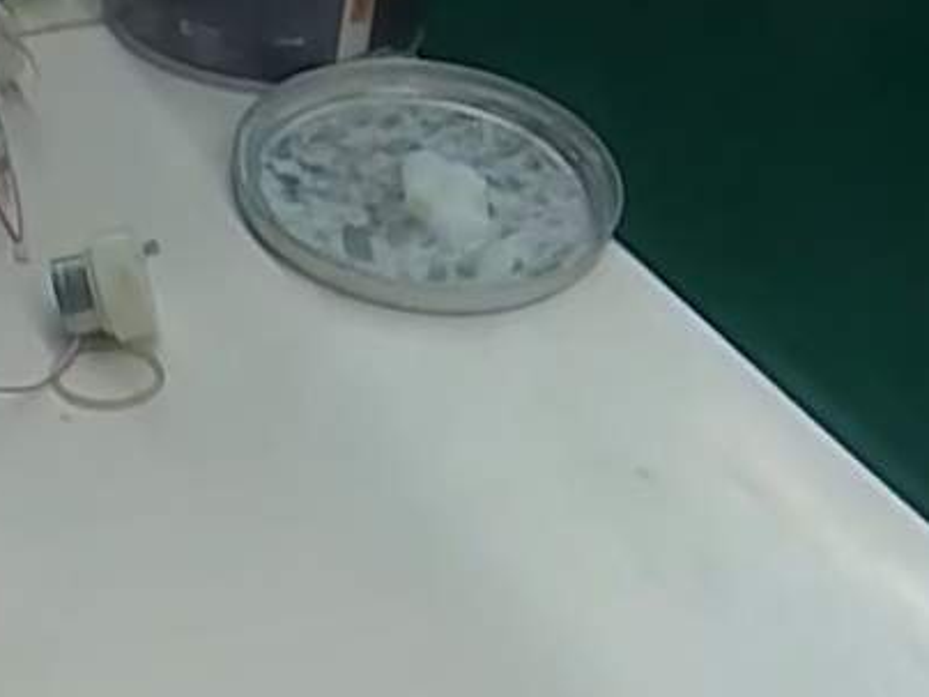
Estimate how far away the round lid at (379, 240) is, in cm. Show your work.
Endpoints: (231, 154), (620, 218)
Physical span ~ 13.9 cm
Span in the image = sqrt((620 - 231)**2 + (218 - 154)**2) = 394 px
Focal length ~ 1350 px
Distance from the camera = focal length * physical span / span in the image = 1350 * 13.9 / 394 = 47.6 cm
